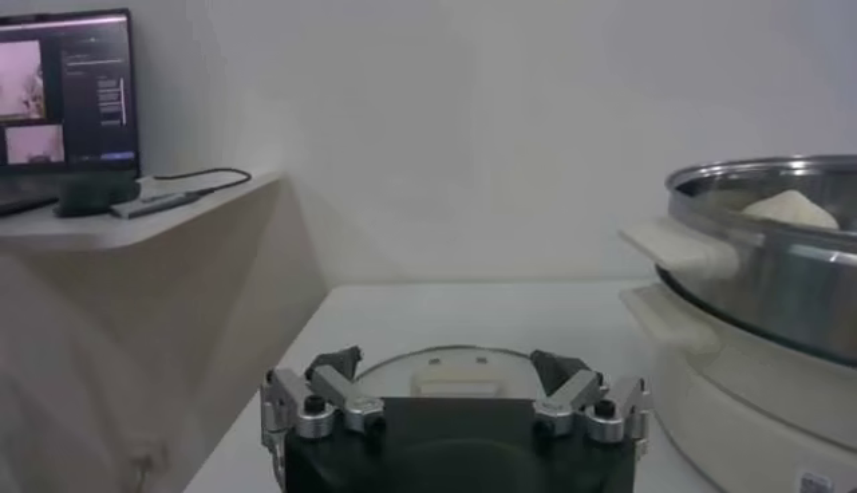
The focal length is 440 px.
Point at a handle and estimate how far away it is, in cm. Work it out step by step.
Location: (679, 248)
Opposite edges: (630, 227), (735, 273)
Size in the image = √((735 − 630)² + (273 − 227)²) = 115 px
Real size ≈ 8.4 cm
Distance from the camera = focal length × real size ÷ size in the image = 440 × 8.4 ÷ 115 = 32.1 cm
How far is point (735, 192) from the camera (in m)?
0.41
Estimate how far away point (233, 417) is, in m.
0.90
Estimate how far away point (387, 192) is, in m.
0.71
